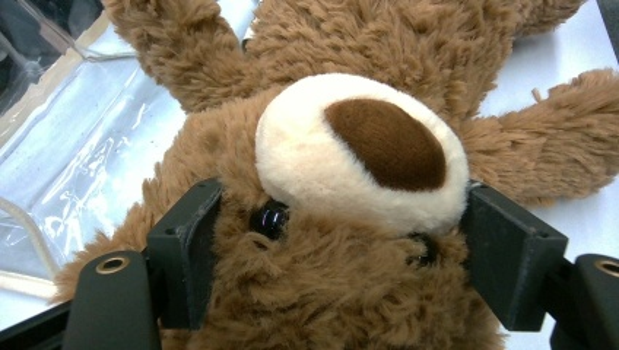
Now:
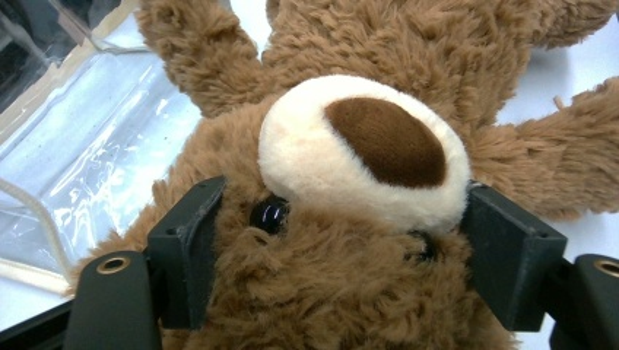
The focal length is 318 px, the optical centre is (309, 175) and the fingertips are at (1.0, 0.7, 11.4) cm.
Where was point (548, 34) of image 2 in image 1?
[525, 23]
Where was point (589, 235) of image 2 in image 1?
[561, 220]
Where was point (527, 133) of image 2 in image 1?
[510, 126]
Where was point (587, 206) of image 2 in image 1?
[562, 194]
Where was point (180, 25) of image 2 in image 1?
[157, 14]
